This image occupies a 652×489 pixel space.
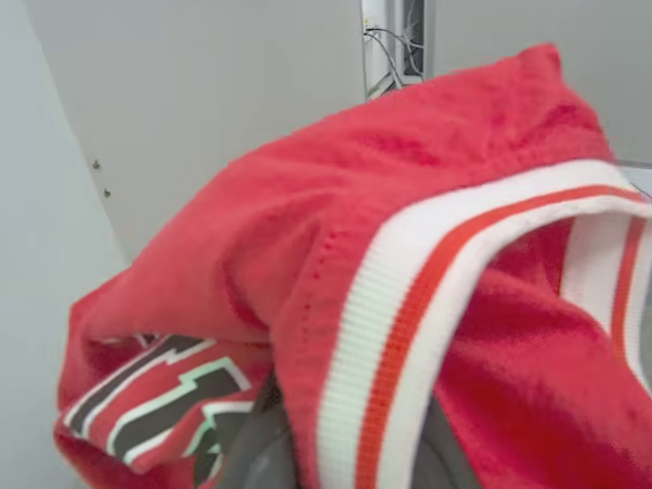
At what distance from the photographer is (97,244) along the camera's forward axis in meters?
0.469

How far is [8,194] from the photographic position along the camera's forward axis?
388mm

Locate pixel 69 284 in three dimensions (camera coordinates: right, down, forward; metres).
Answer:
(-0.232, 0.037, 0.450)

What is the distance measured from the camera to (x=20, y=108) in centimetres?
38.4

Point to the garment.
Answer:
(414,212)

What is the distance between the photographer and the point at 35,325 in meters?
0.427

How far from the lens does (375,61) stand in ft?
3.191

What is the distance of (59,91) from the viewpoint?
410mm

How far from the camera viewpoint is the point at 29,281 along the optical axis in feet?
1.365

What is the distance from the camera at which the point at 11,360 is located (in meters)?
0.412

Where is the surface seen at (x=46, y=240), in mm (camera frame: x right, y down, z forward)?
(-237, -4, 422)
